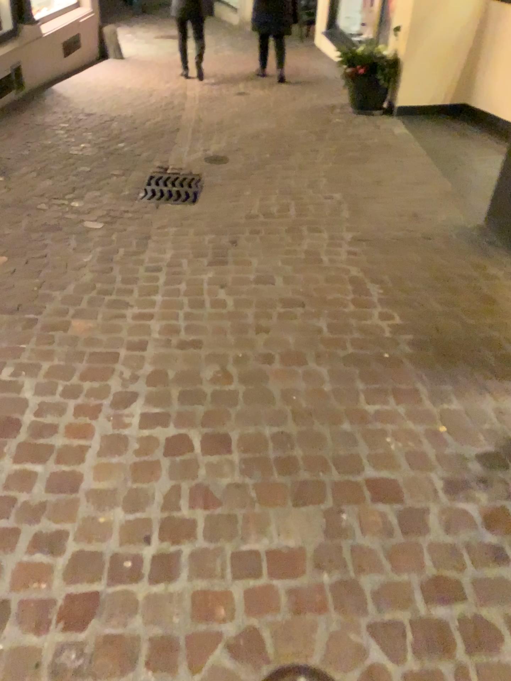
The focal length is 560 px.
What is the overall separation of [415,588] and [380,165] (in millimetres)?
3615

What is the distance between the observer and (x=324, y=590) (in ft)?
4.36

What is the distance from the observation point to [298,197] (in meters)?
3.70

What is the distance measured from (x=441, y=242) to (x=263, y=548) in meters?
2.23

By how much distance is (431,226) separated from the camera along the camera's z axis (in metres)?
3.30

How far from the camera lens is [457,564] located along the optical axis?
140 cm

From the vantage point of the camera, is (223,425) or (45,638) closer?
(45,638)

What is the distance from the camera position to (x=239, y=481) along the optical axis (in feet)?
5.31

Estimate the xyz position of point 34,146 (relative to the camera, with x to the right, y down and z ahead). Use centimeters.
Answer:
(-173, -148, 439)

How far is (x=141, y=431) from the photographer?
1789mm

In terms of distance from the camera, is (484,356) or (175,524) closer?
(175,524)

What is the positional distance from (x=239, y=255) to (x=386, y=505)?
1.70 metres

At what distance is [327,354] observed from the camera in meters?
2.18

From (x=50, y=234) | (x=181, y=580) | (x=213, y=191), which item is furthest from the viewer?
(x=213, y=191)

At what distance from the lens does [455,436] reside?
1.80 meters

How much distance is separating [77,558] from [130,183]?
9.67 ft

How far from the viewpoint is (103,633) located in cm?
123

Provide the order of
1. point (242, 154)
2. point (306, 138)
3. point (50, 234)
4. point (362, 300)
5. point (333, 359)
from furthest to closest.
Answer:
1. point (306, 138)
2. point (242, 154)
3. point (50, 234)
4. point (362, 300)
5. point (333, 359)

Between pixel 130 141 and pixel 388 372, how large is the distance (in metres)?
3.54

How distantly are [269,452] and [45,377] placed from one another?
2.83ft

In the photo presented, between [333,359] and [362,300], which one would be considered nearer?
[333,359]

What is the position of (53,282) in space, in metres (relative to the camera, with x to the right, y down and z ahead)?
(-0.93, -0.24, 2.59)

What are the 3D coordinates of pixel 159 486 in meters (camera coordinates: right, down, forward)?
(-0.27, 0.44, 1.60)
